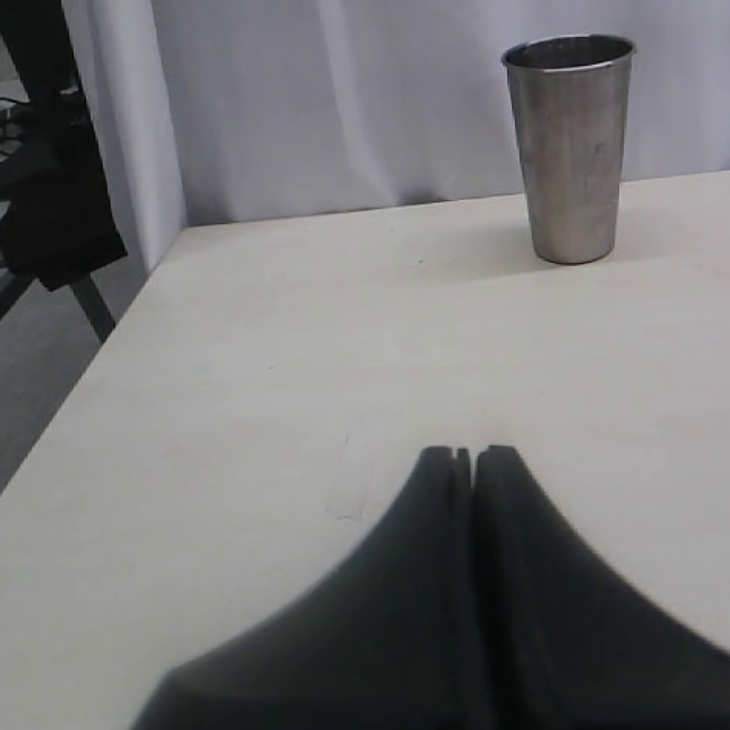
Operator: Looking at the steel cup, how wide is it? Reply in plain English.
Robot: Looks like 7.2 centimeters.
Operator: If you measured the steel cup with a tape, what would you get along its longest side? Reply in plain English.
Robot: About 16.2 centimeters.
